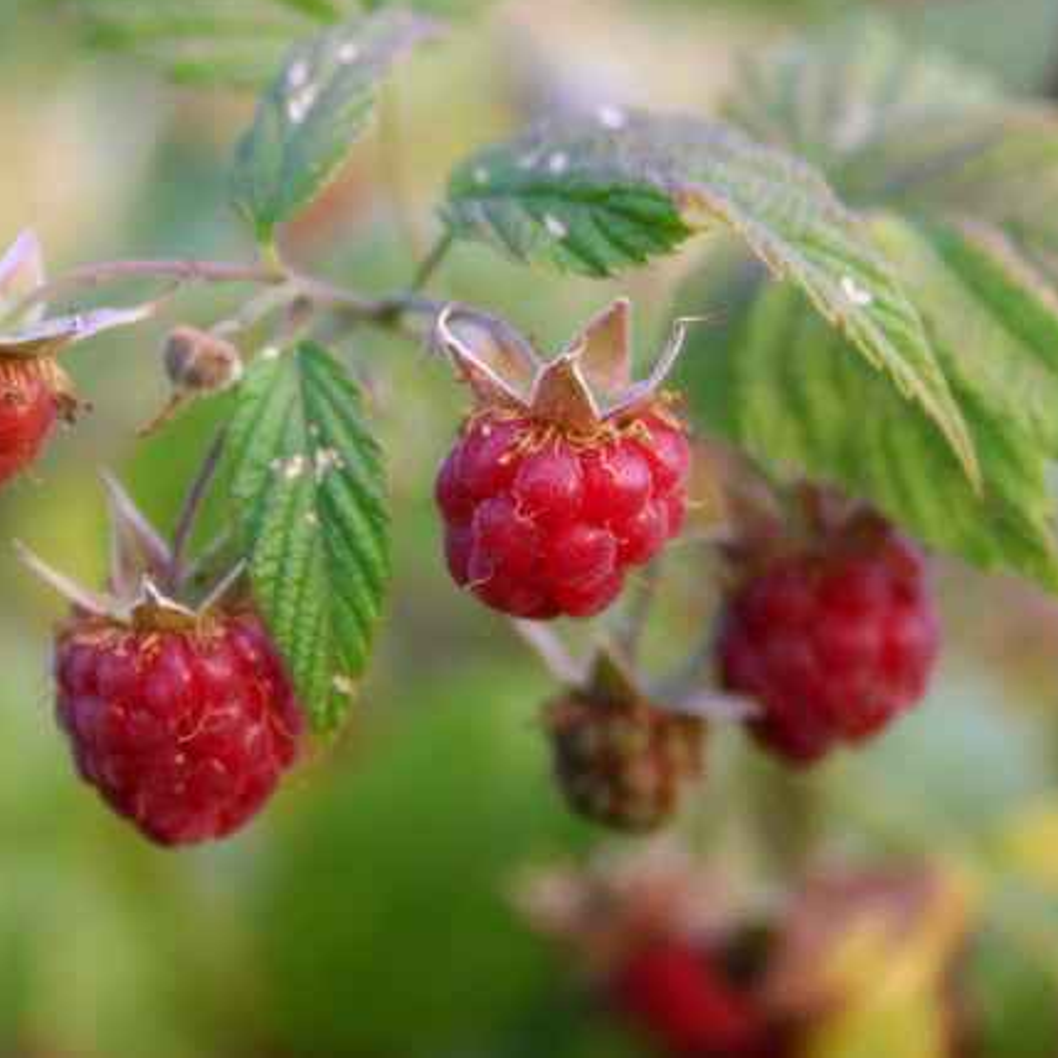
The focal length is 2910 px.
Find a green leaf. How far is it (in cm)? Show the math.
Pixel: (723, 178)
Edge pixels: (487, 149), (921, 321)
Size in the image = √((921 − 487)² + (321 − 149)²) = 467 px
True size ≈ 3.1 cm
Distance = focal length × true size ÷ size in the image = 2910 × 3.1 ÷ 467 = 19.3 cm
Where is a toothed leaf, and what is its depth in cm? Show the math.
Pixel: (309, 516)
Edge pixels: (289, 348), (334, 728)
Size in the image = √((334 − 289)² + (728 − 348)²) = 383 px
True size ≈ 2.5 cm
Distance = focal length × true size ÷ size in the image = 2910 × 2.5 ÷ 383 = 19.0 cm
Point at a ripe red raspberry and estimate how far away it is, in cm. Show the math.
Pixel: (176, 721)
Edge pixels: (55, 652), (279, 778)
Size in the image = √((279 − 55)² + (778 − 652)²) = 257 px
True size ≈ 1.7 cm
Distance = focal length × true size ÷ size in the image = 2910 × 1.7 ÷ 257 = 19.2 cm
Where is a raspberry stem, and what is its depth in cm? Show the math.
Pixel: (141, 270)
Edge pixels: (3, 319), (284, 272)
Size in the image = √((284 − 3)² + (319 − 272)²) = 285 px
True size ≈ 1.9 cm
Distance = focal length × true size ÷ size in the image = 2910 × 1.9 ÷ 285 = 19.4 cm
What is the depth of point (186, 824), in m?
0.198
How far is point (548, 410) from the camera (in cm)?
18.6
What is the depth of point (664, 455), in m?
0.187
